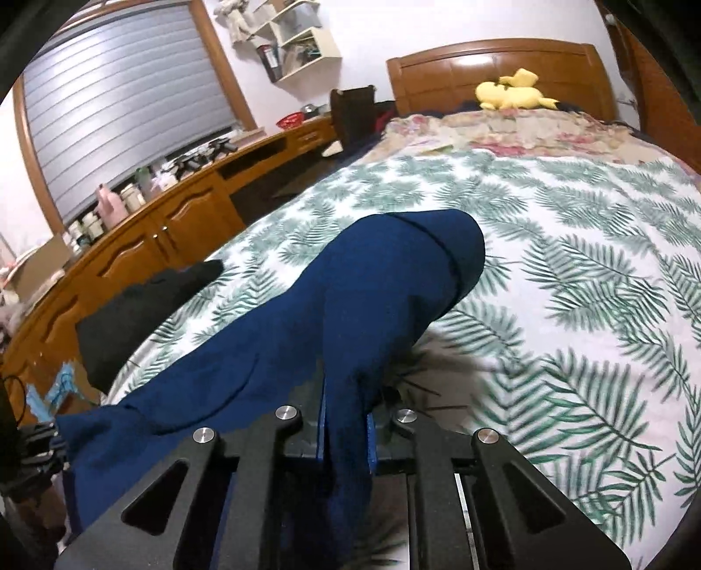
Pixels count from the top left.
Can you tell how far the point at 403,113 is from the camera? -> 58.4 in
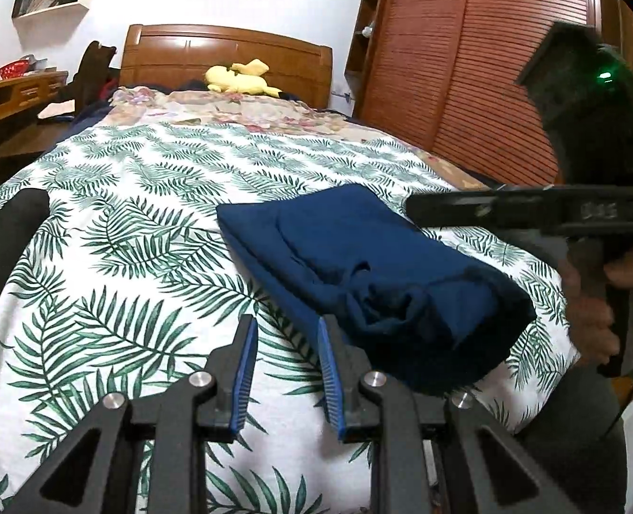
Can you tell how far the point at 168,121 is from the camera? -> 34.2 in
